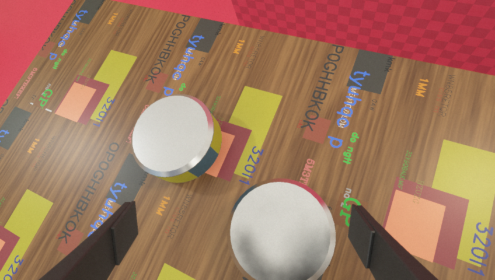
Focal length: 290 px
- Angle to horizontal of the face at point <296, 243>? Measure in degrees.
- 0°
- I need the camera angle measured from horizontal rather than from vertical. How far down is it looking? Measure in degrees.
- 67°
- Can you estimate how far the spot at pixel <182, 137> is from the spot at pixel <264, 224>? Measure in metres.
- 0.11 m
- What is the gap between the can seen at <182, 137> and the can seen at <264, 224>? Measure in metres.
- 0.05 m
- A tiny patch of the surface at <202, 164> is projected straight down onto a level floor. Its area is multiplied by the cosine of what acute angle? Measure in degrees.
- 90°
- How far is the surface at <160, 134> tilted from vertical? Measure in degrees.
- 90°
